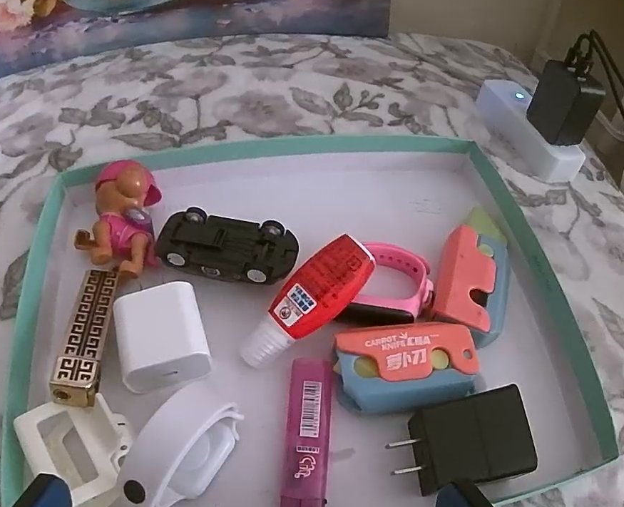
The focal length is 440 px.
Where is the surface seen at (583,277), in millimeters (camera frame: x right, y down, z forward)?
(195, 6, 272)

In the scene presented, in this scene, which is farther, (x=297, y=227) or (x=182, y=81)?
(x=182, y=81)

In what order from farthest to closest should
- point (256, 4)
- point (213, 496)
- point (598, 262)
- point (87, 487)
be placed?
point (256, 4)
point (598, 262)
point (213, 496)
point (87, 487)

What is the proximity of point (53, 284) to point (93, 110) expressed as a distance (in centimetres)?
20.4

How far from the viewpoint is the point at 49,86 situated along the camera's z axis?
0.39 m

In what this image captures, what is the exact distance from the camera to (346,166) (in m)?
0.30

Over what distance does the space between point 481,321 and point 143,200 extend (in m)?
0.20

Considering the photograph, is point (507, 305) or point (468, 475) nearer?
point (468, 475)

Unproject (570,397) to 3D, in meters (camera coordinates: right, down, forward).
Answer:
(0.147, 0.070, 0.205)

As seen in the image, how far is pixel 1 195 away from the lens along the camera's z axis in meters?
0.28

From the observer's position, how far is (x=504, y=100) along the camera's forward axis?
358 mm

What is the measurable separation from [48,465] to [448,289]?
207 millimetres

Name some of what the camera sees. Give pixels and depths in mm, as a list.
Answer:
- shallow teal cardboard tray (563,304): 219 mm
- black plug adapter (478,439): 166 mm
- magenta plastic lighter (307,446): 174 mm

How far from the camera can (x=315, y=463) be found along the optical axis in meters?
0.17

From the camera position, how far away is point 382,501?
171 mm

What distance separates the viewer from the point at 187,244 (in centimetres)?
22.2

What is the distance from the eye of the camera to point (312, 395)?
0.619ft

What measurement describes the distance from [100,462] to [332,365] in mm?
118
